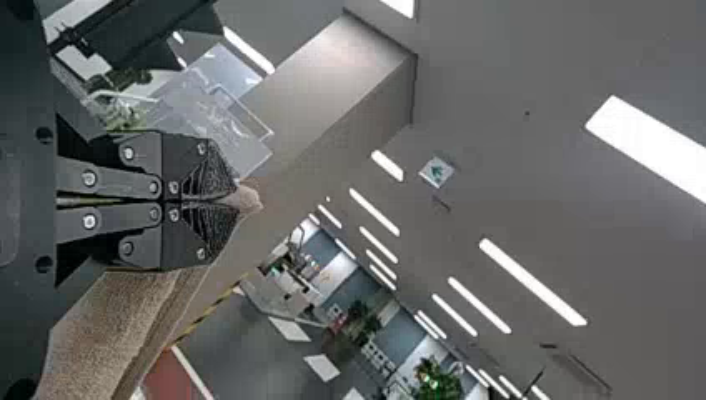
[request] Which is at a greater distance from the camera, point 546,282 or point 583,105?
[reply] point 546,282
[request] Which is at a greater distance from the camera, point 365,142 or point 355,110?
[reply] point 365,142
[request] Is point 388,67 less than 1.5 m away from where the picture was taken? Yes or no?
[reply] no
[request] distance from camera to point 232,62?
[reply] 2.74 m
[request] Let me know the depth of point 323,160.
[reply] 2.57 m
[request] Let me check the distance from point 546,282 to point 583,105.
[reply] 2.32 m
